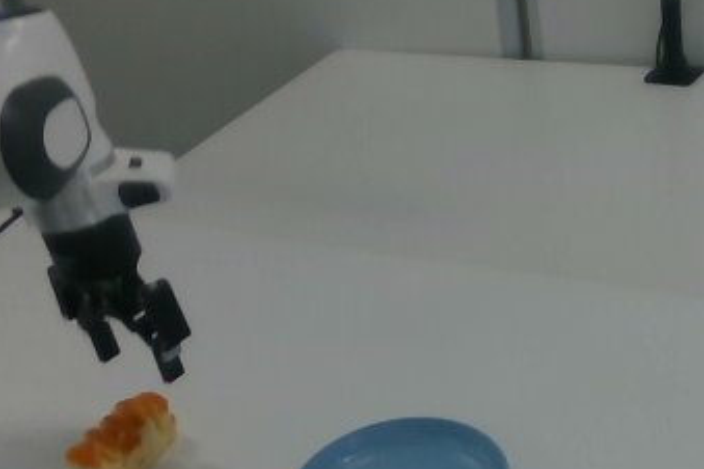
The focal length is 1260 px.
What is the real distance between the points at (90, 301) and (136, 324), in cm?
5.2
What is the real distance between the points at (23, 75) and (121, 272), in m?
0.204
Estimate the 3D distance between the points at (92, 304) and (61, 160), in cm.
21.2
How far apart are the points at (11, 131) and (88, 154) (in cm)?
12.1
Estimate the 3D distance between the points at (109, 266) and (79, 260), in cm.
2.5
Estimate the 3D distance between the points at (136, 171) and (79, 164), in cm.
4.7
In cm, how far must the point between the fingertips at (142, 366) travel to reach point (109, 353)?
4.4
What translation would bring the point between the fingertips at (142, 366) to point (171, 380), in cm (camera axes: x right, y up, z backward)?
3.6, -1.3, 3.3
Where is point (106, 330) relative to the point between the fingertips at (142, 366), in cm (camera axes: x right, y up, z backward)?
-3.7, 3.3, -1.2
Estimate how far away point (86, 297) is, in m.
1.138
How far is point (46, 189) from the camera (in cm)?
96.2
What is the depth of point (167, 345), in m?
1.114
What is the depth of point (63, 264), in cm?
109.3
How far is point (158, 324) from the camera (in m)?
1.104
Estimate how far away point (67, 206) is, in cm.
105.1
